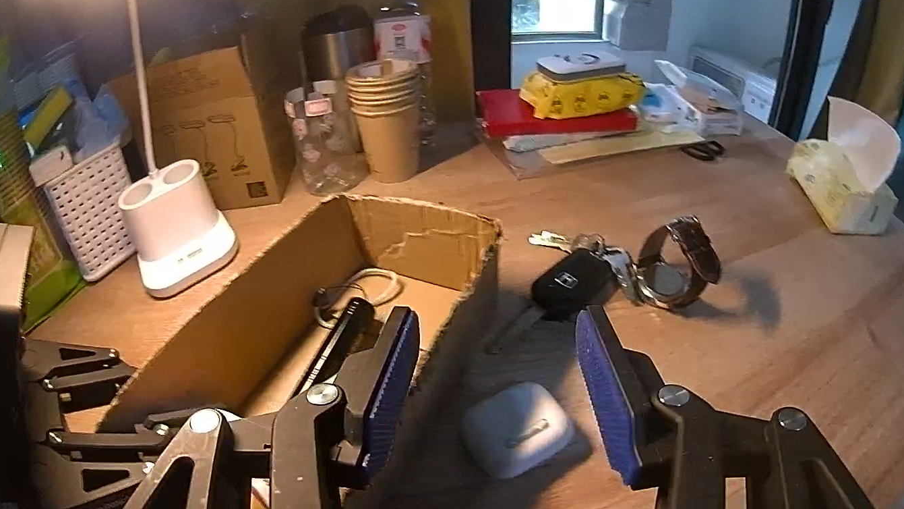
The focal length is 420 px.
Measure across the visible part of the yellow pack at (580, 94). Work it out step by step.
True size ≈ 14.5 cm
Endpoints: (520, 94), (642, 96)
Size in the image = √((642 − 520)² + (96 − 94)²) = 122 px
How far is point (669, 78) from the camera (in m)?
0.525
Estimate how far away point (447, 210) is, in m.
0.256
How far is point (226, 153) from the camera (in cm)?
34.5
